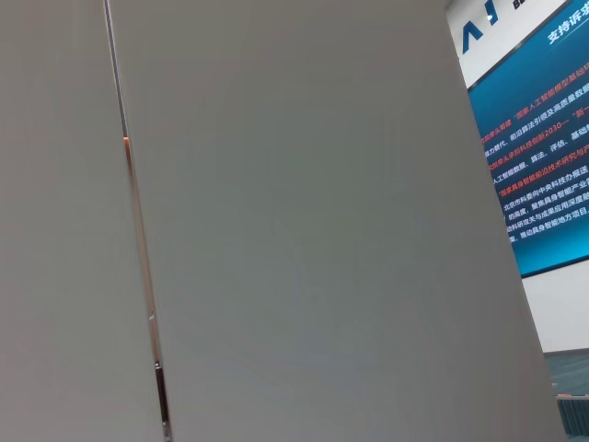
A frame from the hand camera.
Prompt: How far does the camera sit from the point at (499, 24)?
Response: The point at (499, 24) sits about 637.2 cm away.

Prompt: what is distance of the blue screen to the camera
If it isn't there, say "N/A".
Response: I'd estimate 633.5 cm.

